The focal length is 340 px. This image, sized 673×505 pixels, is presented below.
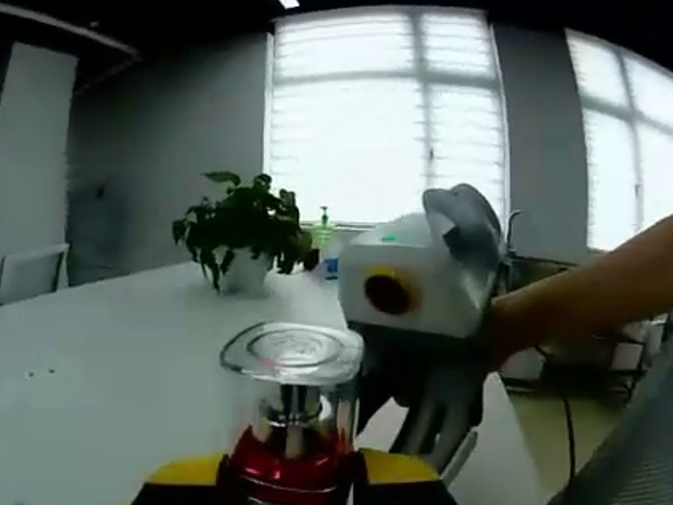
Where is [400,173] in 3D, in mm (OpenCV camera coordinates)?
(456, -563, 2332)

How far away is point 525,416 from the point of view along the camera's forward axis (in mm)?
1605

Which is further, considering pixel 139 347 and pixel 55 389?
pixel 139 347

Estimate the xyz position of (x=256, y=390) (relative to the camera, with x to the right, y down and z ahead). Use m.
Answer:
(-0.020, 0.035, 0.079)

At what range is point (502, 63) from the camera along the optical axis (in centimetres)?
204.2

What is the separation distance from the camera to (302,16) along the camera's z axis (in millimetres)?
2362

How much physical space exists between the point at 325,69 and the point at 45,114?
2.280 metres

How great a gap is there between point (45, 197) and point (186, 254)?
134.8 centimetres

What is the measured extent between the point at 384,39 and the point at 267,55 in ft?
3.046

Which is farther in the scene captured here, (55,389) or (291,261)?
(291,261)

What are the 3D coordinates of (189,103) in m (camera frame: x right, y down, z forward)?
(-1.202, -1.330, 2.525)

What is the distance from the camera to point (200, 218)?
2.771 ft

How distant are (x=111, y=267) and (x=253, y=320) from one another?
2907mm

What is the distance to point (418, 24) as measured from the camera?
7.205 ft

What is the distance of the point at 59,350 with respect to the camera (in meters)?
0.403

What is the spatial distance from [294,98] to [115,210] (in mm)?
1928

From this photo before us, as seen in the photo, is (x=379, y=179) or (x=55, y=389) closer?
(x=55, y=389)

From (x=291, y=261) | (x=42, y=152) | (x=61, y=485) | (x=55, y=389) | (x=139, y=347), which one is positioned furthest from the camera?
(x=42, y=152)

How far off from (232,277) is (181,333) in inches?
13.57

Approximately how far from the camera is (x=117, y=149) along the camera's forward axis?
2672 millimetres

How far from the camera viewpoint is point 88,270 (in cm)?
282.6

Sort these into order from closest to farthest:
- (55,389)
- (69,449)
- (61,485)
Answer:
1. (61,485)
2. (69,449)
3. (55,389)

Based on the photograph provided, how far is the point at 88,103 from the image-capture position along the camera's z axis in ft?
8.969
